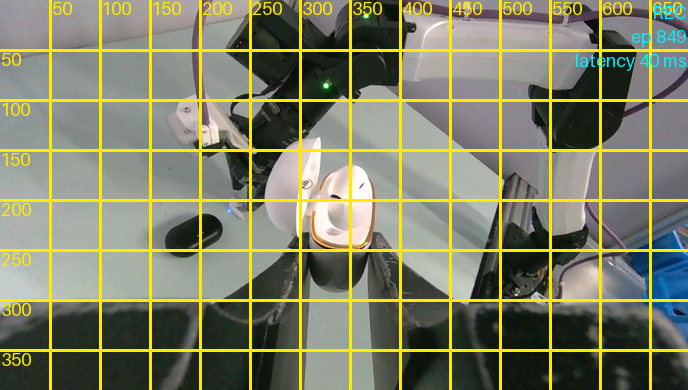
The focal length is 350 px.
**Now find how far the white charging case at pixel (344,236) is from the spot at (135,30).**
0.650 m

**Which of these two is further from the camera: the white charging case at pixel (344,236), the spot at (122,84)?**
the spot at (122,84)

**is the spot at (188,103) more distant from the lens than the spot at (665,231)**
no

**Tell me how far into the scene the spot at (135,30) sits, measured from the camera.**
0.581 m

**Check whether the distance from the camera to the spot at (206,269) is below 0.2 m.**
no

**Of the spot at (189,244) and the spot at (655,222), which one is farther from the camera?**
the spot at (655,222)

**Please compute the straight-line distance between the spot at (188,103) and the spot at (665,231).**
1.006 m

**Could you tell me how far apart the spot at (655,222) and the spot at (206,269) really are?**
0.963 m

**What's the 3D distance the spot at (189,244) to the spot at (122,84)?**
0.293 m

